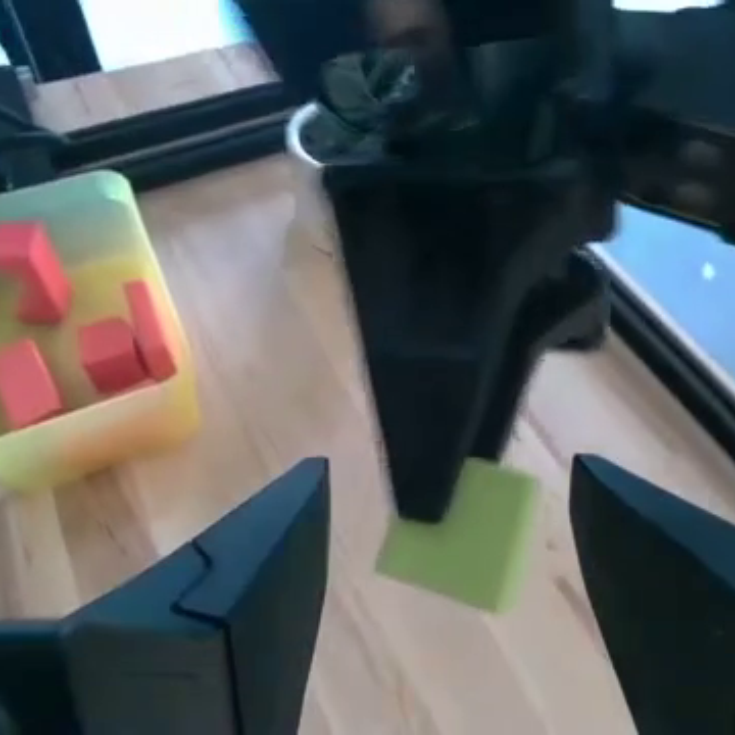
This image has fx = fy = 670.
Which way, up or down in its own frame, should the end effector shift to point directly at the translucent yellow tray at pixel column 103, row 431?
Down.
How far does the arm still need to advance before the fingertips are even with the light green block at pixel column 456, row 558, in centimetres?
3.7 cm.
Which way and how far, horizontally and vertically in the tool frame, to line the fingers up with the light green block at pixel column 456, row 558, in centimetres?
Right: 0.5 cm / down: 4.3 cm.
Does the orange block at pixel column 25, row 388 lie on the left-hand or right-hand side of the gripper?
Left.
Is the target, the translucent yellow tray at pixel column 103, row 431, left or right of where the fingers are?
Left.
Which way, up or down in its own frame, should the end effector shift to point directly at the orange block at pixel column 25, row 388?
Down.
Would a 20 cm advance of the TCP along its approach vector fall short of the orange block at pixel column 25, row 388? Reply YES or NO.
YES.
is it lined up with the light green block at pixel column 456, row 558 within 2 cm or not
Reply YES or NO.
NO.
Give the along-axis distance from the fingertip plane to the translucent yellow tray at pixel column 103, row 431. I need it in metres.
0.217 m.
